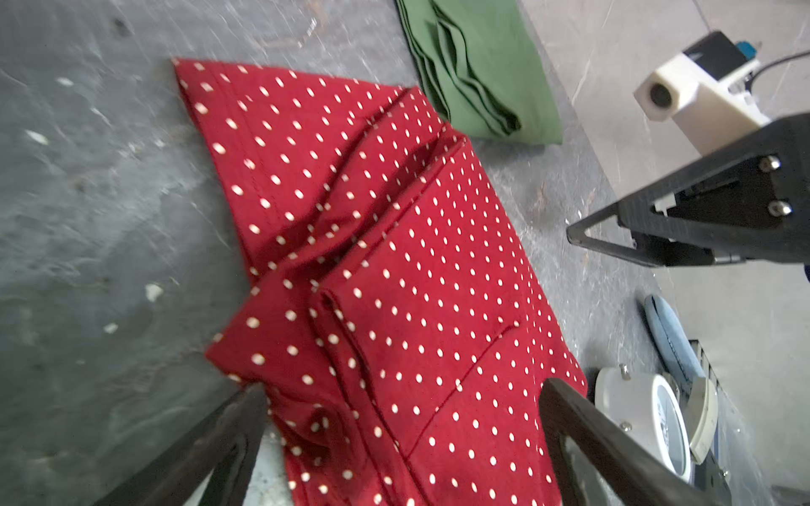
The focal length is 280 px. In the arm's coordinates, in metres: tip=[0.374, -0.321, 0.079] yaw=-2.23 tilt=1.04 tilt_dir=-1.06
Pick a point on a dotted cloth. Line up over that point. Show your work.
Dotted cloth: pixel (395, 334)
Spot straight below the gripper: (358, 399)
Gap right in the picture: about 0.016 m
Gap up in the picture: about 0.026 m
Picture right, in the arm's axes = (cos(yaw), sin(yaw)) = (cos(-2.23), sin(-2.23)) = (-0.612, -0.790)
Picture up, in the arm's axes = (-sin(yaw), cos(yaw)) = (0.790, -0.612)
Move = gap right * picture right + gap up * picture up = 0.016 * (-0.612, -0.790) + 0.026 * (0.790, -0.612) = (0.011, -0.029) m
New position = tip + move = (0.374, -0.321) + (0.011, -0.029) = (0.385, -0.350) m
Length of the move = sqrt(0.011^2 + (-0.029)^2) = 0.031 m
Lined up to begin with (within 0.02 m)? 0.031 >= 0.02, so no
